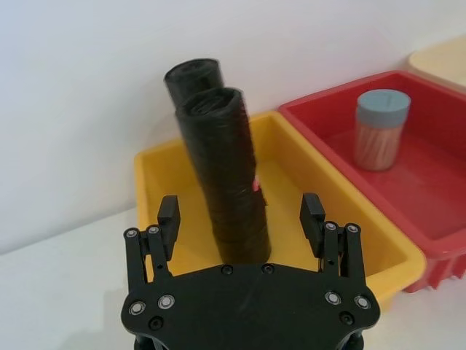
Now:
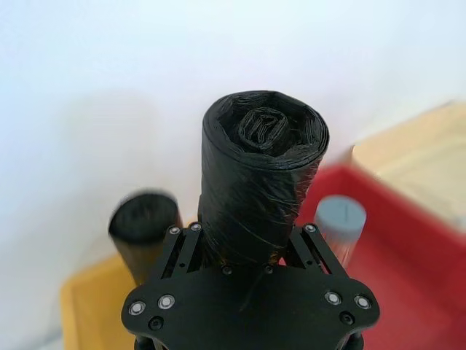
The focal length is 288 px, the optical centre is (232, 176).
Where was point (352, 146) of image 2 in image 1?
[411, 52]
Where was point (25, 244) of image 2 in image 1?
[108, 114]
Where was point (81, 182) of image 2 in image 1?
[147, 61]
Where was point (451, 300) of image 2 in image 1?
out of view
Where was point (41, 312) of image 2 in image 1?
[122, 180]
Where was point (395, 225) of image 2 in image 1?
[450, 123]
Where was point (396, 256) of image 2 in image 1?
[451, 157]
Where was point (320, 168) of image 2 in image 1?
[372, 75]
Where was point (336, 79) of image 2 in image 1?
out of view
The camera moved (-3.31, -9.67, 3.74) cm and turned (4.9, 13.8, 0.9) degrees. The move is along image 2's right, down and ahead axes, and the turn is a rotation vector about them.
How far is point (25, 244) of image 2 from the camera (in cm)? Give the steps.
Match in image 1: (108, 114)
Lens distortion: small
With the camera's turn undone = (108, 114) rotated by (-4.9, -13.8, -0.9) degrees = (16, 135)
Parallax in y = 135 - 244 = -109 px
Pixels from centre = 135 - 176 = -41 px
Depth = (focal length * move down - pixels from centre * move ahead) / parallax = (288 * (-9.67) - (-41) * 3.74) / (-109) = (-2784.96 - (-153.34)) / (-109) = -2631.62 / (-109) = 24.1 cm
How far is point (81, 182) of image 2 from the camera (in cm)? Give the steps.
Match in image 1: (147, 61)
Lens distortion: small
With the camera's turn undone = (147, 61) rotated by (-4.9, -13.8, -0.9) degrees = (66, 80)
Parallax in y = 80 - 182 = -102 px
Pixels from centre = 80 - 176 = -96 px
Depth = (focal length * move down - pixels from centre * move ahead) / parallax = (288 * (-9.67) - (-96) * 3.74) / (-102) = (-2784.96 - (-359.04)) / (-102) = -2425.92 / (-102) = 23.8 cm
